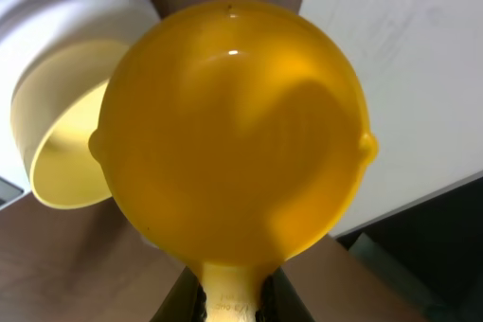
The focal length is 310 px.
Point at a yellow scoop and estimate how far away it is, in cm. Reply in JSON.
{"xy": [233, 147], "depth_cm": 10.0}
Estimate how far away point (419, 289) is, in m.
1.028
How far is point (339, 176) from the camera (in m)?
0.084
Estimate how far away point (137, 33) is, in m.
0.194
